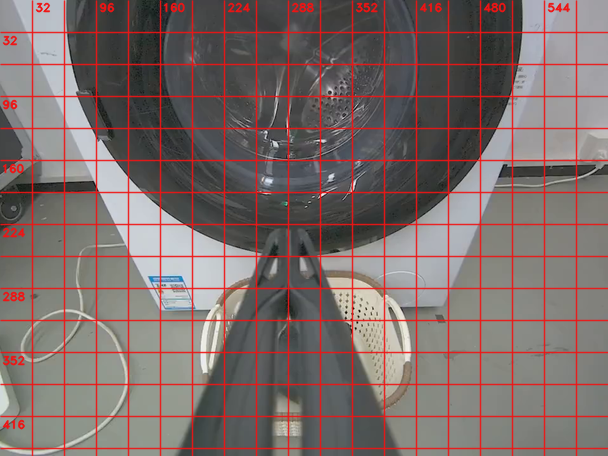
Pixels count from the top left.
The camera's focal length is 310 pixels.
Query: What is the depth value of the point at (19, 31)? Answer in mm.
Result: about 786 mm
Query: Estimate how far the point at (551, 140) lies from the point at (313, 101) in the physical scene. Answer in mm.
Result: about 977 mm
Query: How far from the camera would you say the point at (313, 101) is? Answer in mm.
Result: about 419 mm
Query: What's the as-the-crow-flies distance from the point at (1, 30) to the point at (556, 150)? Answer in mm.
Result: about 1733 mm
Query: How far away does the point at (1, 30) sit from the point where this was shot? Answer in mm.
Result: about 787 mm
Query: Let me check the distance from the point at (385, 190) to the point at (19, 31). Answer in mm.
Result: about 1098 mm
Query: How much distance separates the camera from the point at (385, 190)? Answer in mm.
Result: about 423 mm
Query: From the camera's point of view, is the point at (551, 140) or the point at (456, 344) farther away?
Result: the point at (551, 140)
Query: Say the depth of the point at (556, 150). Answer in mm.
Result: about 1009 mm
